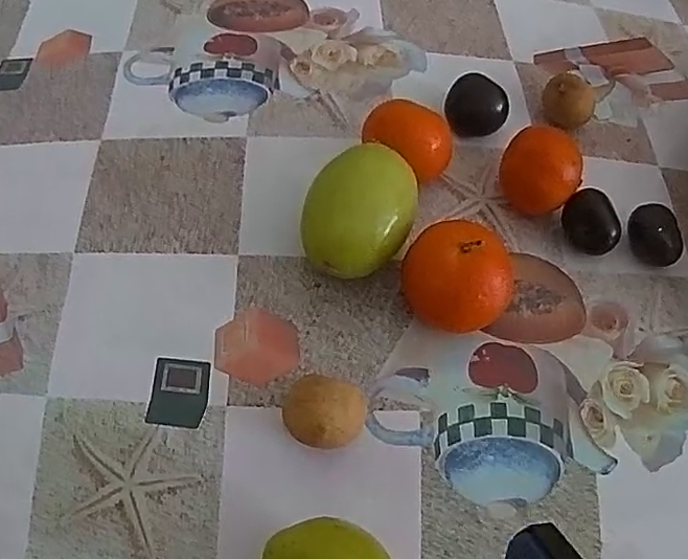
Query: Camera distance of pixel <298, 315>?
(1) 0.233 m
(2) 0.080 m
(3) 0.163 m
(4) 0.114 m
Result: 1
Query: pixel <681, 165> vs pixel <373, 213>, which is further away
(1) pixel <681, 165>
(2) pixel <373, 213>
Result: 1
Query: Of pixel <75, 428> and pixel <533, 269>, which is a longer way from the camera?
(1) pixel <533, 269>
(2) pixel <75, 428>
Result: 1
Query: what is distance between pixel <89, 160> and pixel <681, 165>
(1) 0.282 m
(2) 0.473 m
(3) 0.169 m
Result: 1
